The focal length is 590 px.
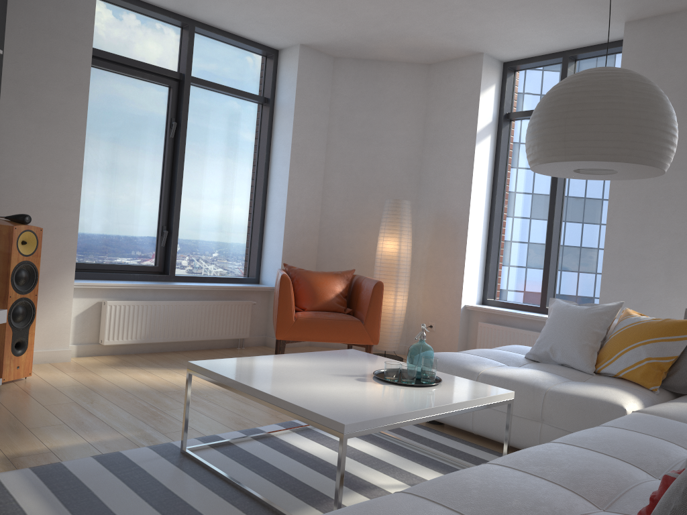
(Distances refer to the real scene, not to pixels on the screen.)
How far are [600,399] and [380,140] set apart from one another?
3.85 metres

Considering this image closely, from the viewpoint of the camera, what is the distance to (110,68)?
5012mm

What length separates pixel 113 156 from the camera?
5.13 meters

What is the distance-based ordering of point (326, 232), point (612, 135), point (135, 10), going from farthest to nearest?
point (326, 232) > point (135, 10) > point (612, 135)

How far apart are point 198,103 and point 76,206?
5.55ft

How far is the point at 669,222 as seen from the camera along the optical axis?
4373 millimetres

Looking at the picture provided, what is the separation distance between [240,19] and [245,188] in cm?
161

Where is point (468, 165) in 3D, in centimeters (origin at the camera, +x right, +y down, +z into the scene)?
(120, -88, 569)

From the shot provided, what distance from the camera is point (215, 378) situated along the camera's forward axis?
2.63 m

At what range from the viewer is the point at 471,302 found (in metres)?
5.77

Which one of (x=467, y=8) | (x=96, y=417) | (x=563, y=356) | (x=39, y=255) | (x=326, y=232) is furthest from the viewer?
(x=326, y=232)

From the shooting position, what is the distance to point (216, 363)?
2.82 meters

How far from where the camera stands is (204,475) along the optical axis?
8.45 feet

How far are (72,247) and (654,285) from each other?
14.4ft

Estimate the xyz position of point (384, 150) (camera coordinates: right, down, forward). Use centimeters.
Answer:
(43, -110, 613)

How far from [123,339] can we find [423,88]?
148 inches

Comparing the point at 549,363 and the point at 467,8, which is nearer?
the point at 549,363

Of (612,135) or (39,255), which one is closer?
(612,135)

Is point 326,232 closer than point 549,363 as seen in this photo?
No

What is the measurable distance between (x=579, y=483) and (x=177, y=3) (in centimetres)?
484

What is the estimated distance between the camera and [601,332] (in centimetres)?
358

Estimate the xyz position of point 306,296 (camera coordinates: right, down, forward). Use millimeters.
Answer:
(-324, 335, 5170)

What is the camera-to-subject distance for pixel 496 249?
5.91 metres
